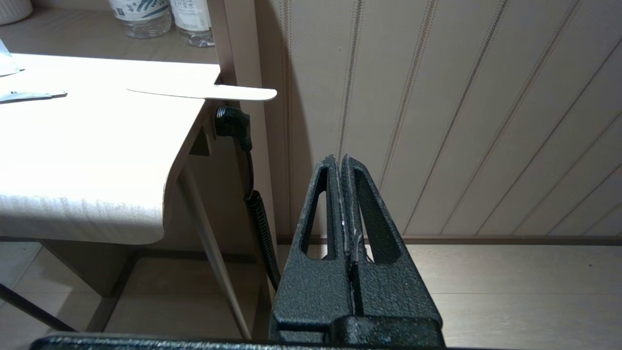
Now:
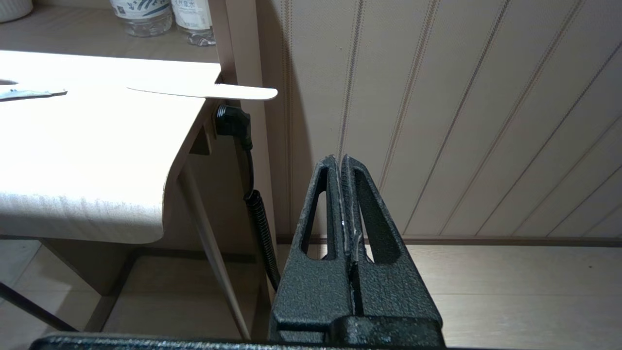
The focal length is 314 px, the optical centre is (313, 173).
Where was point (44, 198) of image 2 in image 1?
[45, 199]
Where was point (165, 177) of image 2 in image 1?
[165, 178]
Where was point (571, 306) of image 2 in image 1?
[572, 305]
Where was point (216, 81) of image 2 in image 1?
[216, 82]
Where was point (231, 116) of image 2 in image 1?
[231, 117]
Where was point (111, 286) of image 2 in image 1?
[112, 287]
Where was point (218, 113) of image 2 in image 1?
[218, 114]
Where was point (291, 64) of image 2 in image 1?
[290, 64]
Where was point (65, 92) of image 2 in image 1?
[65, 94]
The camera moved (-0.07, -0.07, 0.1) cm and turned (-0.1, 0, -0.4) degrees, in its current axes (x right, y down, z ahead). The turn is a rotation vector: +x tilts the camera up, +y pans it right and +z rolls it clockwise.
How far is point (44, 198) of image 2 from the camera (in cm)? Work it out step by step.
Match in image 1: (45, 199)
Lens distortion: small
Without the rotation = (45, 199) rotated by (0.1, 0, 0.4) degrees = (45, 197)
Disparity in x = 45 - 44 = 1 px, too small to triangulate
Estimated depth ≈ 25.6 cm
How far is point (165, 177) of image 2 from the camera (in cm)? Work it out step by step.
Match in image 1: (165, 178)
Lens distortion: small
Without the rotation = (165, 178) rotated by (0.1, 0, 0.4) degrees = (165, 176)
Disparity in y = 176 - 177 = -1 px, too small to triangulate
Estimated depth ≈ 25.0 cm
